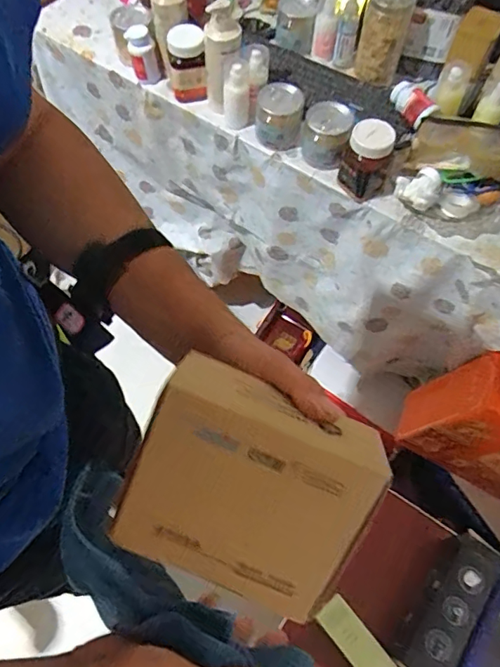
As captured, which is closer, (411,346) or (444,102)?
(444,102)

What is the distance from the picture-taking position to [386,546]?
2.315 ft

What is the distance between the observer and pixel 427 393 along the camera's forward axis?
1028mm

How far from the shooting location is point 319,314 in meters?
1.13

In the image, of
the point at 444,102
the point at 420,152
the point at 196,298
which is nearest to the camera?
the point at 196,298

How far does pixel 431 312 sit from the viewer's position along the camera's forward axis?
3.040 ft

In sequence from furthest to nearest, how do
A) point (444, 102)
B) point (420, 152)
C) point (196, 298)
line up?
point (444, 102) → point (420, 152) → point (196, 298)

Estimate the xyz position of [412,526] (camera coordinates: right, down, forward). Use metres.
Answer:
(0.237, 0.281, 0.715)

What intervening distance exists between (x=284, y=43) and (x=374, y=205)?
1.421 ft

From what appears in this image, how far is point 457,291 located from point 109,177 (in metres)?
0.65

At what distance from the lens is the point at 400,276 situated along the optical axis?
0.89m

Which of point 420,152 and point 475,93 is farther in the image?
point 475,93

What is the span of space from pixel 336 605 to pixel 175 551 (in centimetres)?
43.3

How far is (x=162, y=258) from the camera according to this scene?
1.289ft

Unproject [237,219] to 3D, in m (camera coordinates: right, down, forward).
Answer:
(-0.027, -0.252, 1.082)

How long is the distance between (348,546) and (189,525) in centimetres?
10.1

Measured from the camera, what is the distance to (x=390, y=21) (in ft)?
2.72

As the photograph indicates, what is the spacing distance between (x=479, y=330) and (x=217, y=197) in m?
0.60

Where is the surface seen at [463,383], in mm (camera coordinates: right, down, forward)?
(415, 98, 954)

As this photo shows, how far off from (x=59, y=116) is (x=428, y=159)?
606 mm

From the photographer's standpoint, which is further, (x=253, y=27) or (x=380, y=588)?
(x=253, y=27)

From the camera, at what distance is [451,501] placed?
1142mm

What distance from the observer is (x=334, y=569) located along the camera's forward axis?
0.31 metres
